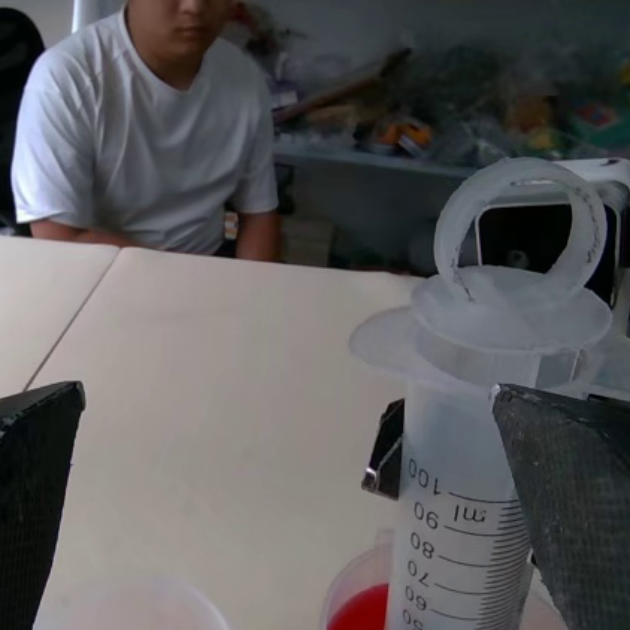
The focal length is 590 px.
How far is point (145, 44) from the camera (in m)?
0.913
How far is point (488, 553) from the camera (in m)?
0.143
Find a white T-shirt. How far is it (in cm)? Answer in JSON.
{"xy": [136, 157], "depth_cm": 97.5}
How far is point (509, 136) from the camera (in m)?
1.405
